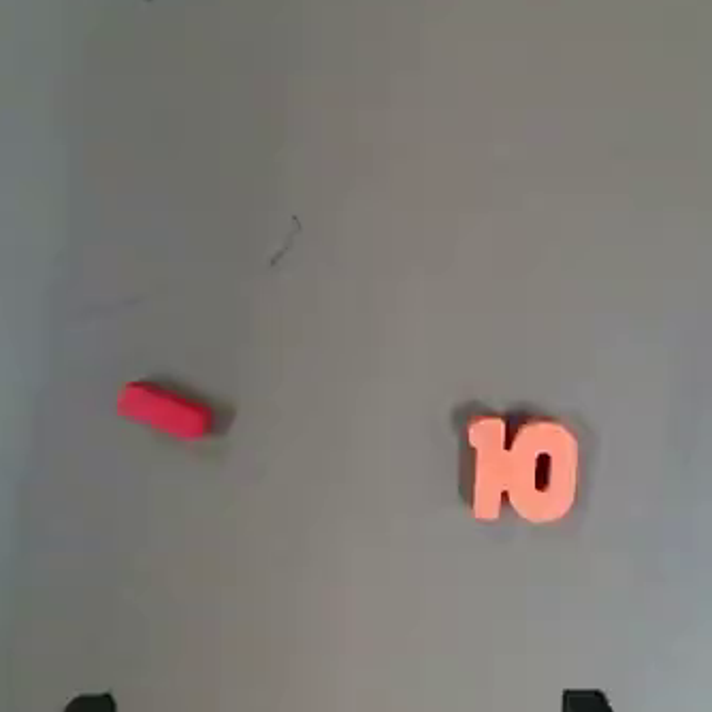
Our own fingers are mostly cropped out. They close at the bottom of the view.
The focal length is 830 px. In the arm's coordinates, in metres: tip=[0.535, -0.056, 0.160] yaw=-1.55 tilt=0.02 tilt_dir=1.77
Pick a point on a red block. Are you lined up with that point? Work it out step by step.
Red block: pixel (146, 403)
Where the gripper would land: (378, 515)
Gap right in the picture ≈ -0.084 m
Gap up in the picture ≈ 0.043 m
Picture right, in the arm's axes = (cos(yaw), sin(yaw)) = (cos(-1.55), sin(-1.55)) = (0.021, -1.000)
Picture up, in the arm's axes = (-sin(yaw), cos(yaw)) = (1.000, 0.021)
Move = gap right × picture right + gap up × picture up = -0.084 × (0.021, -1.000) + 0.043 × (1.000, 0.021) = (0.041, 0.085) m
New position = tip + move = (0.535, -0.056) + (0.041, 0.085) = (0.576, 0.029) m
Length of the move = √(0.041² + 0.085²) = 0.094 m
Lined up (within 0.02 m)? 0.094 ≥ 0.02, so no
